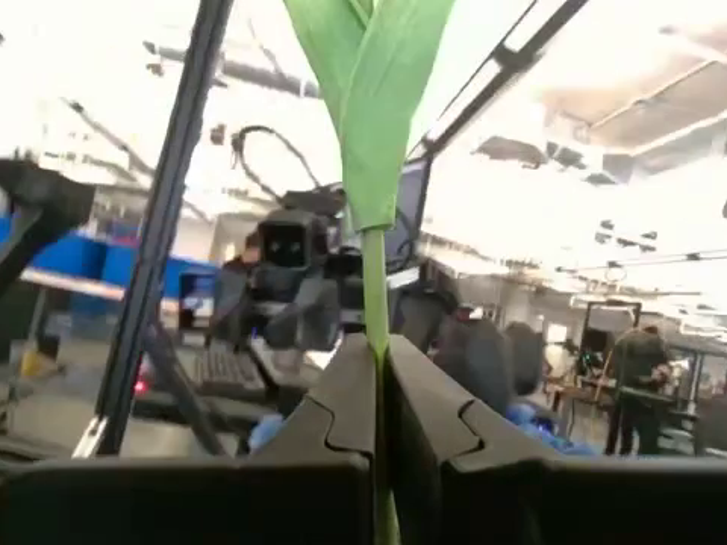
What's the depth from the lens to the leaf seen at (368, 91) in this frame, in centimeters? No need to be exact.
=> Roughly 10 cm.
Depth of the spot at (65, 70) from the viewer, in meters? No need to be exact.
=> I'd estimate 3.42 m.
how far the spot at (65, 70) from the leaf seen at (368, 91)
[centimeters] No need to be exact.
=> roughly 423 cm
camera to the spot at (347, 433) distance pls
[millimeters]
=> The spot at (347, 433) sits about 63 mm away.
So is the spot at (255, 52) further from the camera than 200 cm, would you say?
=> Yes.
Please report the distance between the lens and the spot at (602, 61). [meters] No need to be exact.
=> Depth: 3.45 m.
